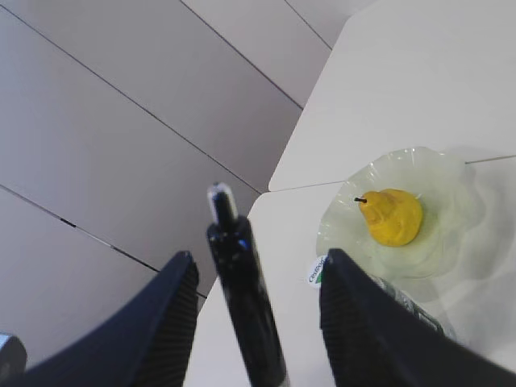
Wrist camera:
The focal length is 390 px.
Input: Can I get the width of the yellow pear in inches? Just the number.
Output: 2.8
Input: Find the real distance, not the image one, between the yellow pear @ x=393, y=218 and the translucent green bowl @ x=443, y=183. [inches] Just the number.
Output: 3.1
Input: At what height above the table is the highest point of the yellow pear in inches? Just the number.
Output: 3.5
